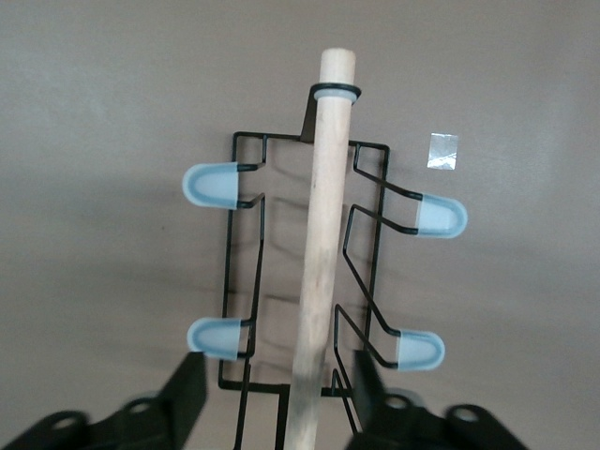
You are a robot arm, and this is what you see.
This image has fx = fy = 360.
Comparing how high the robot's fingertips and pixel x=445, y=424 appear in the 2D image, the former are higher.
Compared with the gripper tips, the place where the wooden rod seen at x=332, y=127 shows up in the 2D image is higher.
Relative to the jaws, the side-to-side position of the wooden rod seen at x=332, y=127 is 0.022 m to the right.
